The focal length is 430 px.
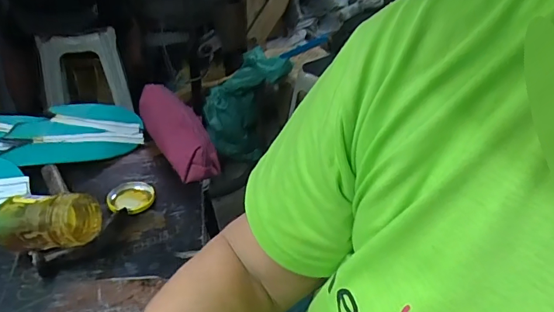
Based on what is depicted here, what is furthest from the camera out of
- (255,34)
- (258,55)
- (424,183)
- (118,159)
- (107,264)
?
(255,34)

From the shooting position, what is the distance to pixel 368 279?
0.233 meters

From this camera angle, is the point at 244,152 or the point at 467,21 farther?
the point at 244,152

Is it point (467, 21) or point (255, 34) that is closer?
point (467, 21)

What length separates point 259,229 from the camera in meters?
0.318

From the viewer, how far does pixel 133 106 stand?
2060 millimetres

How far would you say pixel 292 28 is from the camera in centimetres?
188.6

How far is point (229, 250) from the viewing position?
1.163 ft

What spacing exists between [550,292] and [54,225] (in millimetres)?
433

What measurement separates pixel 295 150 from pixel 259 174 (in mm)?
66

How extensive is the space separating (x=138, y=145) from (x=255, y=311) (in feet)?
1.342

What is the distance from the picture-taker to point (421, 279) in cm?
20.8

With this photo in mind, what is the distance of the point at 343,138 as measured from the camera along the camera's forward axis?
0.778 ft

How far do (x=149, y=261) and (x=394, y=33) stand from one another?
38.3 centimetres

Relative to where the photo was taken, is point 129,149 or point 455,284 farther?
point 129,149

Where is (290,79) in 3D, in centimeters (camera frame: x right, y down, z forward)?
(5.0, -28.8, 161.5)

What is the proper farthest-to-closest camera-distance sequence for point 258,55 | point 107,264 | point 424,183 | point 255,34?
1. point 255,34
2. point 258,55
3. point 107,264
4. point 424,183

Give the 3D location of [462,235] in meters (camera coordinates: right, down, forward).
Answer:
(0.084, 0.036, 0.193)

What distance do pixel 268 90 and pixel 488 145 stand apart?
59.45 inches

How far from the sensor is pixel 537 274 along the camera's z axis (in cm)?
17.4

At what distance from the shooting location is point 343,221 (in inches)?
10.20

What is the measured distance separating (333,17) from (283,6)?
220 millimetres

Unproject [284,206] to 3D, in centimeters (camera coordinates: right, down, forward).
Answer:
(0.5, 3.4, 29.0)
